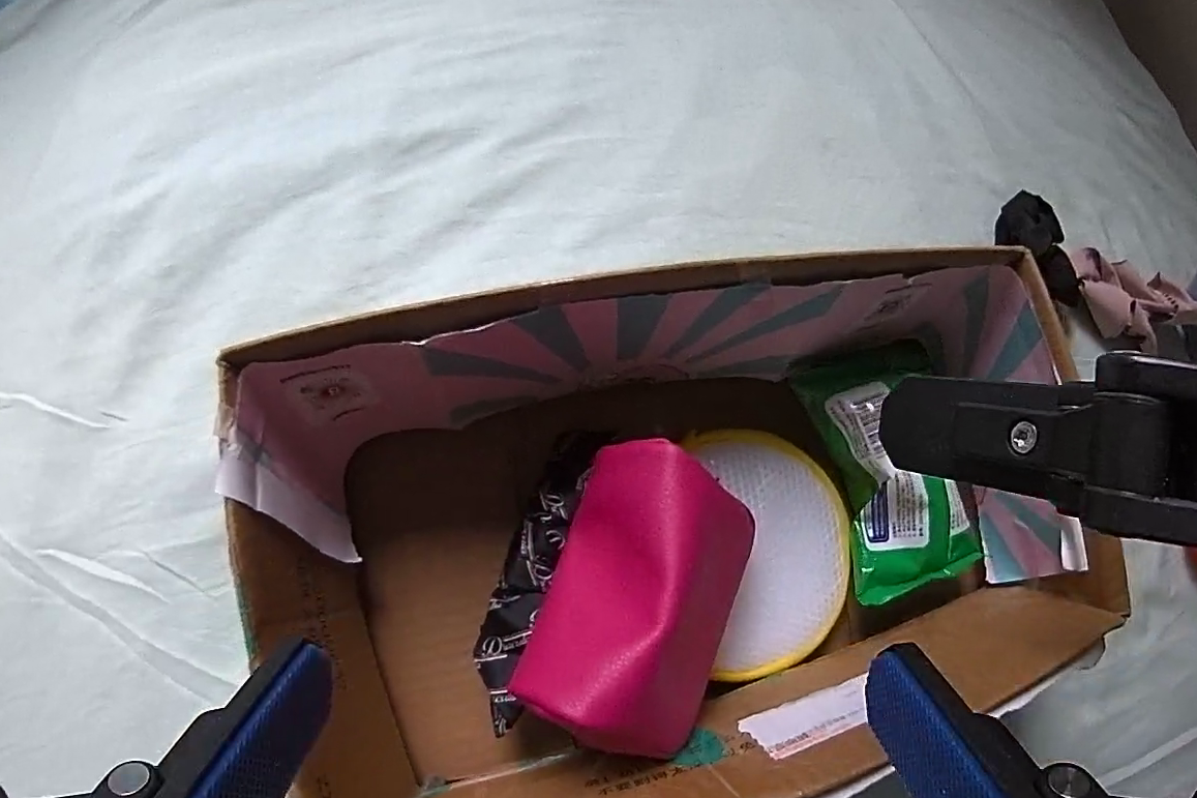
Input: Which side of the pink pouch, left or right in the camera view, faces away from the green wipes pack?
Output: left
Input: If this shot were printed on clear film and looked at from the back, would the green wipes pack appear on the left or right of the pink pouch?
Output: left
